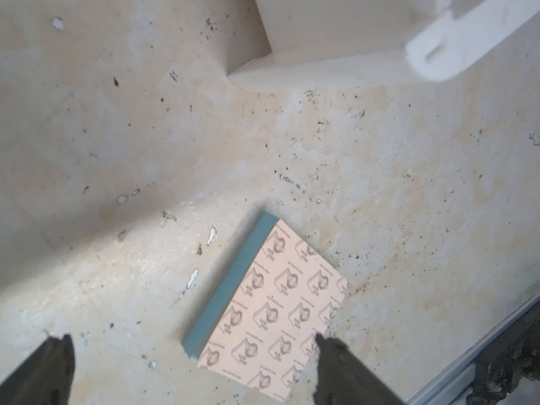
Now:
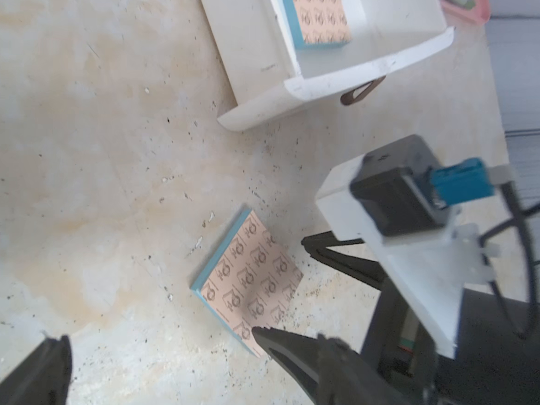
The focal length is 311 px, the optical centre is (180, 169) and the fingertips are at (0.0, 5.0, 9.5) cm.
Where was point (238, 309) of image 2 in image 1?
[255, 359]
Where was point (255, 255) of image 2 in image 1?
[281, 282]
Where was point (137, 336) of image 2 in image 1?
out of view
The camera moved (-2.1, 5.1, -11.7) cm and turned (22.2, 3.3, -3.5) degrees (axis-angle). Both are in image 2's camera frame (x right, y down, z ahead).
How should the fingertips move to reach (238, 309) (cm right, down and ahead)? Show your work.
In image 1: (255, 359)
Lens distortion: small
Corrected for the turn = (255, 359) rotated by (-22.2, -3.3, 3.5) degrees = (243, 592)
Disparity in y = 592 - 309 = 283 px
Pixels from centre = 592 - 169 = 423 px
Depth = (focal length * move down - pixels from centre * move ahead) / disparity = (311 * 5.1 - 423 * (-11.7)) / 283 = (1586.1 - (-4949.1)) / 283 = 6535.2 / 283 = 23.1 cm
Right of the camera ~ 4.3 cm
Down from the camera ~ 9.6 cm
Offset = (right, down, depth) - fingertips = (4.3, 9.6, 23.1) - (0.0, 5.0, 9.5) = (4.3, 4.6, 13.6) cm
Between the fingers? no
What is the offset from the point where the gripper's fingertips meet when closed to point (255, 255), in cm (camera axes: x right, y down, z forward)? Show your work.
In image 1: (281, 282)
Lens distortion: small
Corrected for the turn = (281, 282) rotated by (-22.2, -3.3, 3.5) degrees = (273, 454)
Disparity in y = 454 - 255 = 199 px
Pixels from centre = 454 - 169 = 285 px
Depth = (focal length * move down - pixels from centre * move ahead) / disparity = (311 * 5.1 - 285 * (-11.7)) / 199 = (1586.1 - (-3334.5)) / 199 = 4920.6 / 199 = 24.7 cm
Right of the camera ~ 5.9 cm
Down from the camera ~ 6.4 cm
Offset = (right, down, depth) - fingertips = (5.9, 6.4, 24.7) - (0.0, 5.0, 9.5) = (5.9, 1.4, 15.2) cm
Between the fingers? no
